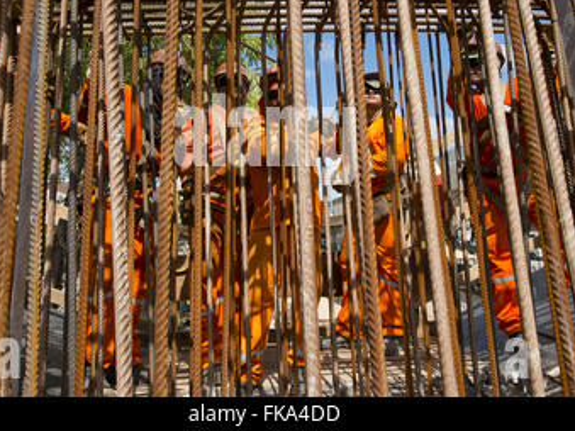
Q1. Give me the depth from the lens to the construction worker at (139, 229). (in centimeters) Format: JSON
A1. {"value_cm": 352}

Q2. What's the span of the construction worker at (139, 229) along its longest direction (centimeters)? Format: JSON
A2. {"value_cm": 191}

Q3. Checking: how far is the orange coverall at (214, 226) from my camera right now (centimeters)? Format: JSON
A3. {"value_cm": 361}

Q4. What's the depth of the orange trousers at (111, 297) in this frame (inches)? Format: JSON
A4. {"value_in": 132}

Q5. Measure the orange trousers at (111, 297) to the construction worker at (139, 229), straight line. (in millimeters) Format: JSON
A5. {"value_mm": 381}

